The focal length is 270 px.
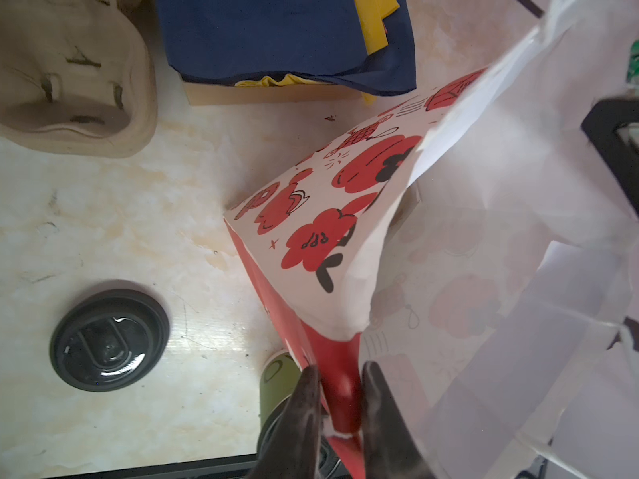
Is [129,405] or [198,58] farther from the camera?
[129,405]

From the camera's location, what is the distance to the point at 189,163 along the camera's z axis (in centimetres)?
29.5

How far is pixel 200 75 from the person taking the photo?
0.776 feet

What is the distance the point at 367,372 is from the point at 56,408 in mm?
355

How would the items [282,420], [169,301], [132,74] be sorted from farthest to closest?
[169,301] > [132,74] > [282,420]

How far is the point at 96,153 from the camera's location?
221 mm

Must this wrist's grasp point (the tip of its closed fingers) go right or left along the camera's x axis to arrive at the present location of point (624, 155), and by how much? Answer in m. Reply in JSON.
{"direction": "right", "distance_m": 0.139}

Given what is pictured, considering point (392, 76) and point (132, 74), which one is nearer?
point (132, 74)

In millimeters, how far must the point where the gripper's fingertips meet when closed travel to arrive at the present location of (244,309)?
256

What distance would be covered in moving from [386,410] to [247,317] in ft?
0.940

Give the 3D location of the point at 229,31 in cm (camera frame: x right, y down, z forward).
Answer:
(-8.2, -17.9, 24.5)

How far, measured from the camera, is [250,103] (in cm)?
30.5

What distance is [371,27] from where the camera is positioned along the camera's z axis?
0.888 feet

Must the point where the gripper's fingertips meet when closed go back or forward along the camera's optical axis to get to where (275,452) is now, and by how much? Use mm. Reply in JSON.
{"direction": "back", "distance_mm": 34}

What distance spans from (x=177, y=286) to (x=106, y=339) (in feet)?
0.231

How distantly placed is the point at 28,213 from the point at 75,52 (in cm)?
14.0

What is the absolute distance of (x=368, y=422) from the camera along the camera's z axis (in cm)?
6.8

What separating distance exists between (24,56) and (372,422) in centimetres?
32.3

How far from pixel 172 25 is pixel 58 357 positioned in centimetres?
28.5

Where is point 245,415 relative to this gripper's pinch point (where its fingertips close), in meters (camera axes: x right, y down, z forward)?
(-0.097, 0.156, 0.252)

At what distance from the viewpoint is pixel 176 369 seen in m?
0.317

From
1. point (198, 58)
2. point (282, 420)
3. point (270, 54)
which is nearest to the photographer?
point (282, 420)

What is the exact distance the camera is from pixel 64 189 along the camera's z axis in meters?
0.266

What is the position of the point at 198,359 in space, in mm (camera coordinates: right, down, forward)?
(-137, 127, 323)

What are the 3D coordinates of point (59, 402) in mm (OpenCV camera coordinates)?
(-251, 148, 287)

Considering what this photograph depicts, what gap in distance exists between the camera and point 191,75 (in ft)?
0.767

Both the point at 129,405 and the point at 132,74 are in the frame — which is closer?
the point at 132,74
